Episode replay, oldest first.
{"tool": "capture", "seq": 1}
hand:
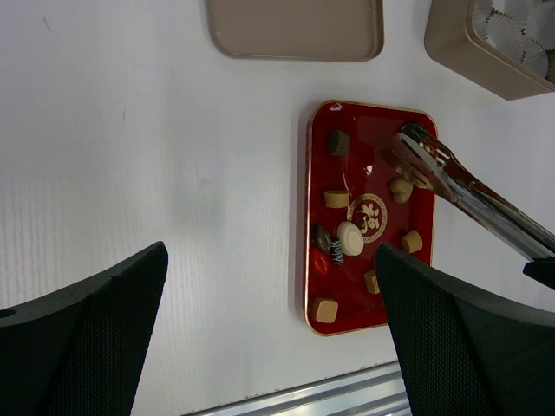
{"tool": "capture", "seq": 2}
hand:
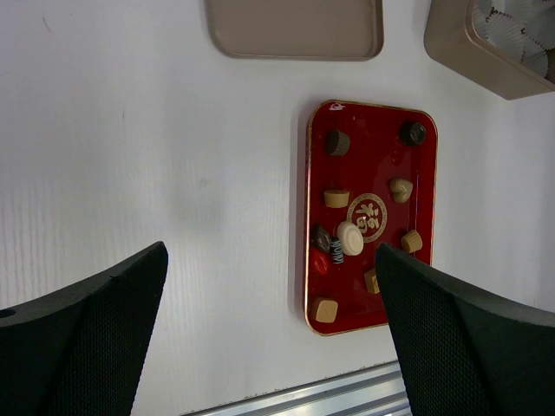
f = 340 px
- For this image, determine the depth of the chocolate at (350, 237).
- Looks like 358 millimeters.
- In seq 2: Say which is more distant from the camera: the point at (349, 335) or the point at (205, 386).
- The point at (349, 335) is deeper.
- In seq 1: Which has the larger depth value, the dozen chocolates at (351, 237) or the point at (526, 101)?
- I'd go with the point at (526, 101).
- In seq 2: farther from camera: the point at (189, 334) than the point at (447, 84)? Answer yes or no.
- No.
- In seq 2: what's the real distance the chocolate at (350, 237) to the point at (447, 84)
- Looks like 232 millimeters.
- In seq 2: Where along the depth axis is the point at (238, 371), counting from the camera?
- 335 millimeters.
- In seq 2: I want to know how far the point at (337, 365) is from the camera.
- Looks like 382 millimeters.
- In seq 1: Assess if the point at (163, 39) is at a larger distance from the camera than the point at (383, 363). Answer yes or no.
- No.
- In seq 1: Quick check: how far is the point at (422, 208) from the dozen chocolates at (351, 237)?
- Roughly 107 millimeters.
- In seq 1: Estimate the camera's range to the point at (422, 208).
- The camera is 401 millimeters from the point at (422, 208).
